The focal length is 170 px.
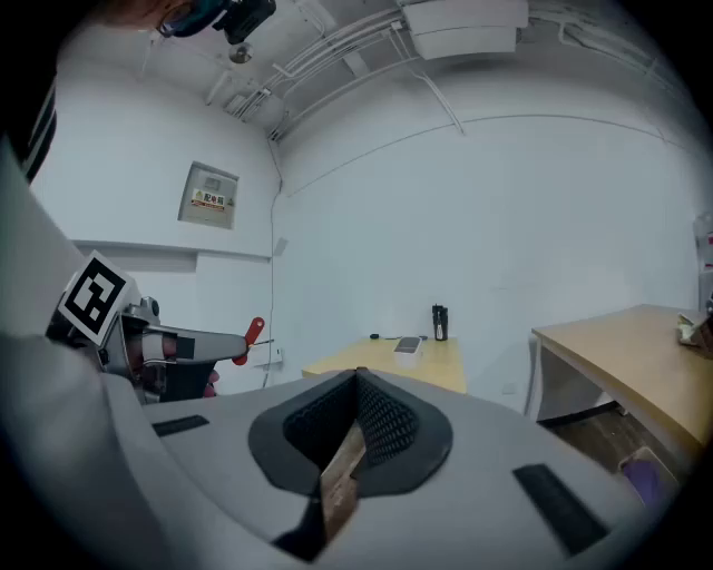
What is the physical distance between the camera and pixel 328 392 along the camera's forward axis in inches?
3.10

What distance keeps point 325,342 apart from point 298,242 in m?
0.898

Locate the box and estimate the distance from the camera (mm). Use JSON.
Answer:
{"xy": [408, 345], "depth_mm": 653}

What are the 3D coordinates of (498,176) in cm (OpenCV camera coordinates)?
(82.8, -64.2, 72.0)

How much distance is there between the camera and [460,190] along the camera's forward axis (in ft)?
2.743

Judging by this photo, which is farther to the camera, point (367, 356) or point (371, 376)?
point (367, 356)

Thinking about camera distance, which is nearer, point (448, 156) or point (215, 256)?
point (448, 156)

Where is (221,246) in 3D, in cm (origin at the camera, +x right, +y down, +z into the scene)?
(-107.9, -30.2, 109.7)

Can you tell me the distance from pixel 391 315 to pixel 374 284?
228 millimetres

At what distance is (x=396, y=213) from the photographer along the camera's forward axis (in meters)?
1.026

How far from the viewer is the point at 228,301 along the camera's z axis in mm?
1158

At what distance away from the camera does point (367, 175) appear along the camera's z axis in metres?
1.120

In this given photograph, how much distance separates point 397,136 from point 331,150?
0.598 meters

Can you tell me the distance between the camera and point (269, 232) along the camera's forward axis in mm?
1447

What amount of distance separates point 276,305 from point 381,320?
104.4 cm

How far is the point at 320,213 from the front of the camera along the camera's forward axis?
1.319m

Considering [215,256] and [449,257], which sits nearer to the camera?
[449,257]

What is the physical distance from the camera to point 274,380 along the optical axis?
4.522 ft
